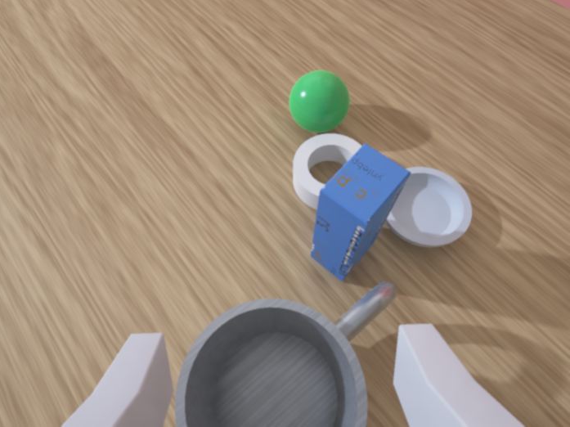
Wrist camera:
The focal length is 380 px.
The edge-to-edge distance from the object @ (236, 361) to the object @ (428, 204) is 5 cm.
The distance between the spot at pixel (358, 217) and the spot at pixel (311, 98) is 12 cm.
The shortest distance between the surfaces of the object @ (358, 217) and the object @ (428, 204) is 1 cm.
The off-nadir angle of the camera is 26 degrees.
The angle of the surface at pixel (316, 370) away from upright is 90 degrees.
